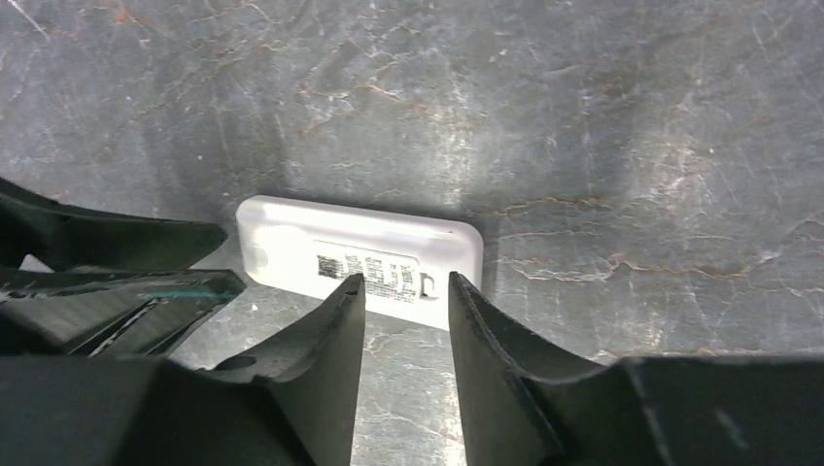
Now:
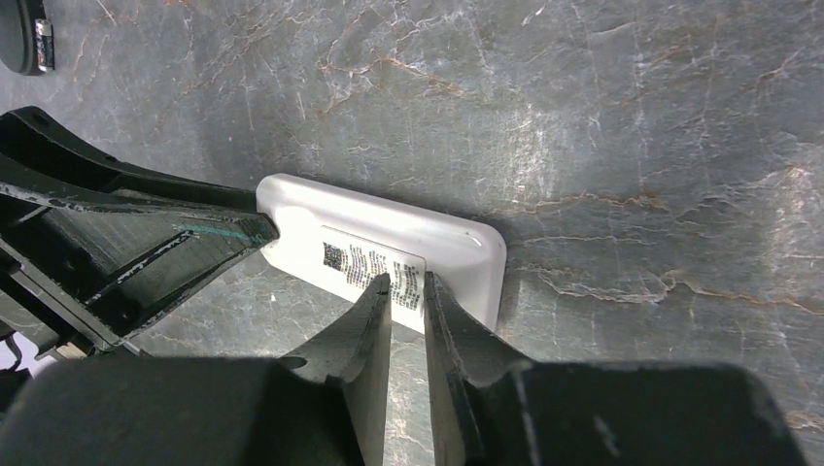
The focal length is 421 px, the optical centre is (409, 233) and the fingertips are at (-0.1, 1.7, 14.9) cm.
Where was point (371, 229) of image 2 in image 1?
[362, 238]
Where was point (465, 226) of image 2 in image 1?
[450, 227]
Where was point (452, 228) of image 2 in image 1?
[438, 230]
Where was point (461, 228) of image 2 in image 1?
[446, 229]
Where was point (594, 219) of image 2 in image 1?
[554, 218]
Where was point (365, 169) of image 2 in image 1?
[349, 183]
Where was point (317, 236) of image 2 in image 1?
[310, 250]
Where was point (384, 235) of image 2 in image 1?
[376, 242]
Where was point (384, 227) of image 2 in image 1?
[375, 235]
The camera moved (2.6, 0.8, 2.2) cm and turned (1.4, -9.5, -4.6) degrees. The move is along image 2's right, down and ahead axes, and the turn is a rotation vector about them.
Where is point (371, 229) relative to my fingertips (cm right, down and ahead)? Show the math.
Match in image 1: (362, 238)
Lens distortion: small
Without the rotation = (362, 238) rotated by (-1.4, 9.5, 4.6) degrees = (431, 247)
Disparity in x = 431 − 371 = 60 px
Pixels from centre = 431 − 409 = 22 px
Depth = (focal length × move right − pixels from centre × move ahead) ÷ disparity = (421 × 2.6 − 22 × 2.2) ÷ 60 = (1094.6 − 48.4) ÷ 60 = 1046.2 ÷ 60 = 17.4 cm
Right of the camera = (x − centre x) × depth ÷ focal length = (371 − 409) × 17.4 ÷ 421 = -1.6 cm
Down from the camera = (y − centre y) × depth ÷ focal length = (229 − 233) × 17.4 ÷ 421 = -0.2 cm
From the fingertips = (right, down, depth) − fingertips = (-1.6, -0.2, 17.4) − (-0.1, 1.7, 14.9) = (-1.5, -1.9, 2.5) cm
Is that point where the fingertips would close? no
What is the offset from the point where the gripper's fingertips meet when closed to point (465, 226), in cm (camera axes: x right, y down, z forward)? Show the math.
Match in image 1: (450, 227)
Lens distortion: small
Without the rotation = (450, 227) rotated by (-1.4, 9.5, 4.6) degrees = (522, 244)
Disparity in x = 522 − 465 = 57 px
Pixels from centre = 522 − 409 = 113 px
Depth = (focal length × move right − pixels from centre × move ahead) ÷ disparity = (421 × 2.6 − 113 × 2.2) ÷ 57 = (1094.6 − 248.6) ÷ 57 = 846 ÷ 57 = 14.8 cm
Right of the camera = (x − centre x) × depth ÷ focal length = (465 − 409) × 14.8 ÷ 421 = 2.0 cm
Down from the camera = (y − centre y) × depth ÷ focal length = (226 − 233) × 14.8 ÷ 421 = -0.2 cm
From the fingertips = (right, down, depth) − fingertips = (2.0, -0.2, 14.8) − (-0.1, 1.7, 14.9) = (2.1, -1.9, -0.1) cm
Is that point where the fingertips would close? maybe
